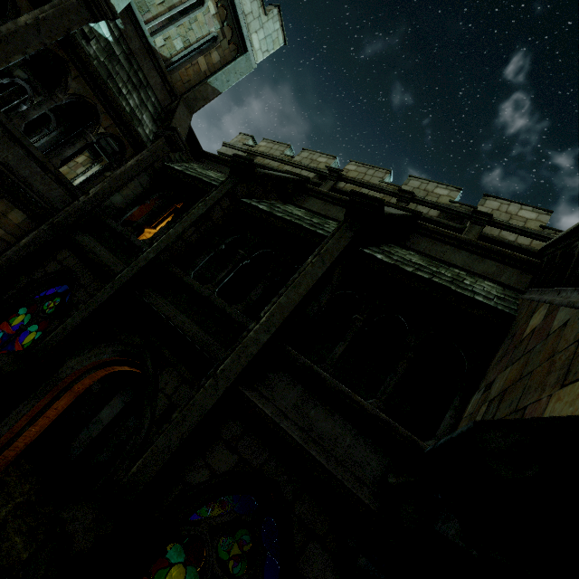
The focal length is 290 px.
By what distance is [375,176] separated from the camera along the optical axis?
13.1 metres

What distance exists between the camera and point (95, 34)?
7.06 meters

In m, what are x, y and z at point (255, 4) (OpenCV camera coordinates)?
(-1.23, -10.30, 10.48)

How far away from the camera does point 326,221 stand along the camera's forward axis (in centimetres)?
750

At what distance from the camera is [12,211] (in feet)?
23.3

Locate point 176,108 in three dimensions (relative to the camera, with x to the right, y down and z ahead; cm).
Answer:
(-367, -591, 944)

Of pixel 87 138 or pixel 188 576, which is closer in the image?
pixel 87 138

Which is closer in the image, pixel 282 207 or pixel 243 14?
pixel 282 207

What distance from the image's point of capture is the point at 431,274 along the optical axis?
5.33m

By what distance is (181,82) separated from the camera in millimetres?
9938

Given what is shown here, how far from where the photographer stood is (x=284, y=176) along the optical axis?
8.17m

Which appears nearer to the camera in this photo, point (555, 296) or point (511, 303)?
point (555, 296)

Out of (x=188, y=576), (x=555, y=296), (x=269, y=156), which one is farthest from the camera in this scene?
(x=269, y=156)

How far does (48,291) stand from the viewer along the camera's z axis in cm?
736

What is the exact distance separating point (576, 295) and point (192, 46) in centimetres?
1225

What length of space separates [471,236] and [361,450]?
9346mm

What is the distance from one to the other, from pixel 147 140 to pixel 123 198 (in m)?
1.88

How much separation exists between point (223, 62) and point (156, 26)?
3.44 metres

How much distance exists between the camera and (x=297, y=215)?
7219 mm

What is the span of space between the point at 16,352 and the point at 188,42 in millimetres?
10357

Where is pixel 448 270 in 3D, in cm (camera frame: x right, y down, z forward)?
(318, -37, 580)

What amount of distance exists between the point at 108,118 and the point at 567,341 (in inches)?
404

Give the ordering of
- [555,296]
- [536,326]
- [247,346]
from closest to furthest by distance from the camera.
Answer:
[536,326], [555,296], [247,346]
